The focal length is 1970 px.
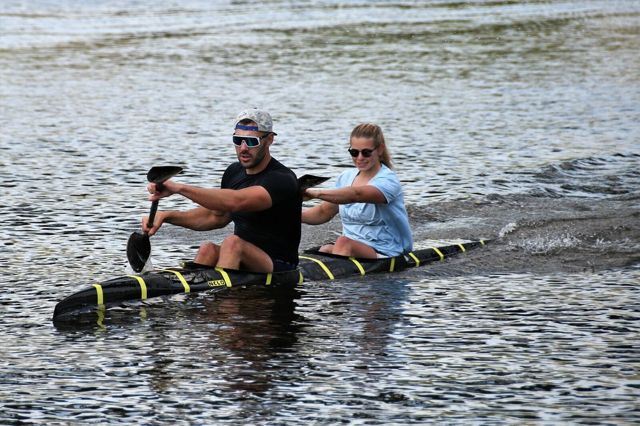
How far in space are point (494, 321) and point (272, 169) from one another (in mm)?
2443

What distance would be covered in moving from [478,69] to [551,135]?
18466 millimetres

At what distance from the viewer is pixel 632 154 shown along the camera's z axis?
113 ft

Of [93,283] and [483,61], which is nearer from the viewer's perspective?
[93,283]

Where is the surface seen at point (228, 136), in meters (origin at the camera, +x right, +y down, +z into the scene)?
(-1.83, -1.52, 39.19)

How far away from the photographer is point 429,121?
41.9m

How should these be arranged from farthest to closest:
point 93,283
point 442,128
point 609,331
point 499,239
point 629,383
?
1. point 442,128
2. point 499,239
3. point 93,283
4. point 609,331
5. point 629,383

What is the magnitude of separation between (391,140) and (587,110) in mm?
6907

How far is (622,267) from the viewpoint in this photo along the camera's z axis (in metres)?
21.1

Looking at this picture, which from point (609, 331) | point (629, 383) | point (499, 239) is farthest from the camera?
point (499, 239)

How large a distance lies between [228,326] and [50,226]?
882cm

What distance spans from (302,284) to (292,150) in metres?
16.9

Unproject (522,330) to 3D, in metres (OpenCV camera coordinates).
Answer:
(1.72, 1.00, 16.80)

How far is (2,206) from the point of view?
27250 mm

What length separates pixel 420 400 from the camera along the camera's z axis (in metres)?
13.6

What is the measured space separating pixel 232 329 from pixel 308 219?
4044 mm

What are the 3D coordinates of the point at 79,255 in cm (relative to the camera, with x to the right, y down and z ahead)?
(-273, 48, 2231)

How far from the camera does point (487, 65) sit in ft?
189

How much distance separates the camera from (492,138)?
3800cm

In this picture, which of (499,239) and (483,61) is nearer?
(499,239)

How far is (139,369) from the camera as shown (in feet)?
48.4

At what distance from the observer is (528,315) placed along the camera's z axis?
1766 cm

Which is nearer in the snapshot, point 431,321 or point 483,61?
point 431,321
